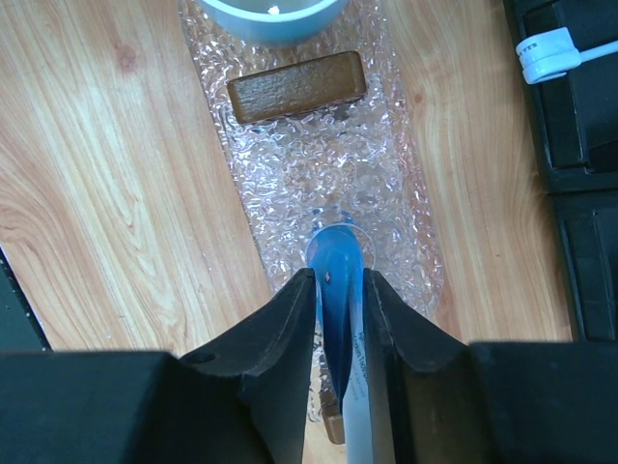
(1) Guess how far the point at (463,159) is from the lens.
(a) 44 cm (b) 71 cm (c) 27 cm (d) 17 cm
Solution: (c) 27 cm
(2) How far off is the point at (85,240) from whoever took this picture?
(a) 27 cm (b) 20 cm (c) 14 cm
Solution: (a) 27 cm
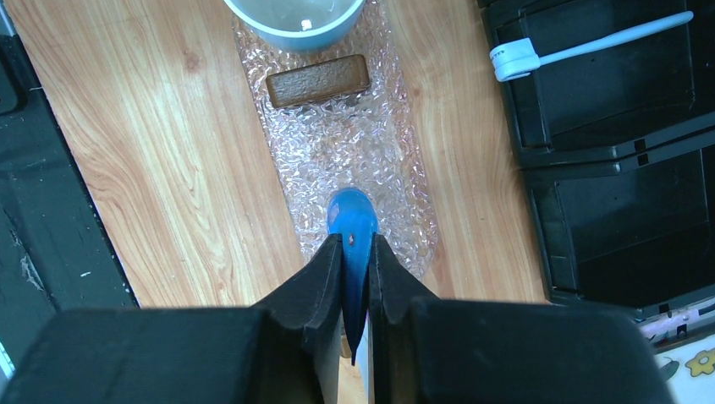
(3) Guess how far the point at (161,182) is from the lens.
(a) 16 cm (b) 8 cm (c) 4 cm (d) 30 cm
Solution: (d) 30 cm
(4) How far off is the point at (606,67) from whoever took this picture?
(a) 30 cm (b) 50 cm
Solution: (a) 30 cm
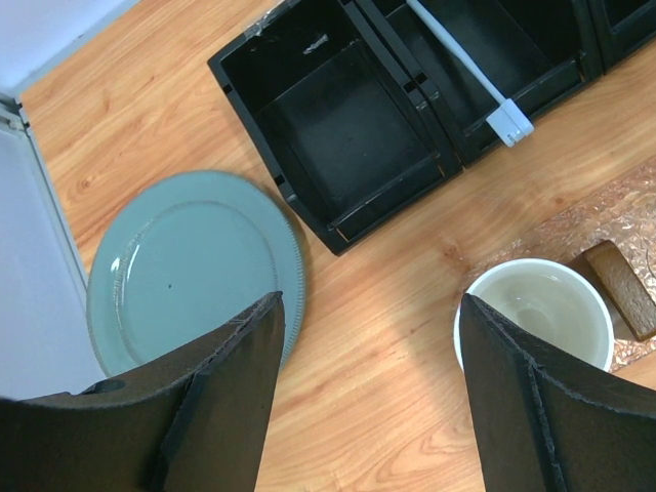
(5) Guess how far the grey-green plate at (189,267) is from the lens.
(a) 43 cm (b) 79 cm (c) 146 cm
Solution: (a) 43 cm
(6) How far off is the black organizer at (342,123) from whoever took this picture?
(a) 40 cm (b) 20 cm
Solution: (a) 40 cm
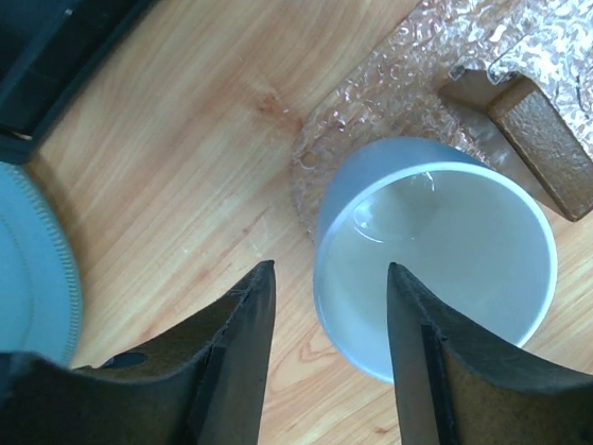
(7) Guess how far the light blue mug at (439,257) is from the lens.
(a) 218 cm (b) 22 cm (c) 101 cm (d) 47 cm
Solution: (b) 22 cm
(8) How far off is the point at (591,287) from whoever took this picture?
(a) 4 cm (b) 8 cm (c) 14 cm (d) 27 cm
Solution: (d) 27 cm
